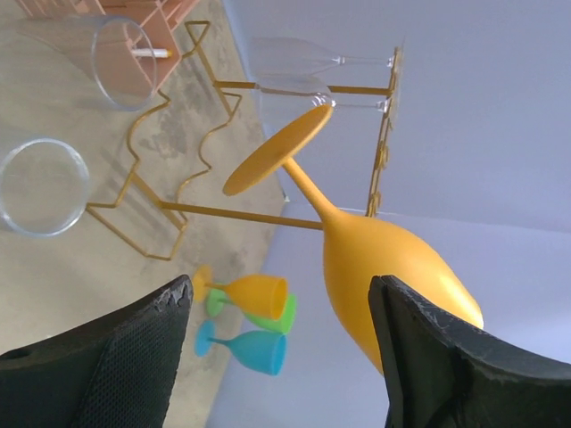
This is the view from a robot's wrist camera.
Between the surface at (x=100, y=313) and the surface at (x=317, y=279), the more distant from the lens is the surface at (x=317, y=279).
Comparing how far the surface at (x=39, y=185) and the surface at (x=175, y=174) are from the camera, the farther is the surface at (x=175, y=174).
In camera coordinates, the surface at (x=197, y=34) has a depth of 0.652 meters.
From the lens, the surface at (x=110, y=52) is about 0.234 meters away.
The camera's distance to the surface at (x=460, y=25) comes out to 0.633 meters.
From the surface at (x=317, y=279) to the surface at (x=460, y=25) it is 0.702 meters.
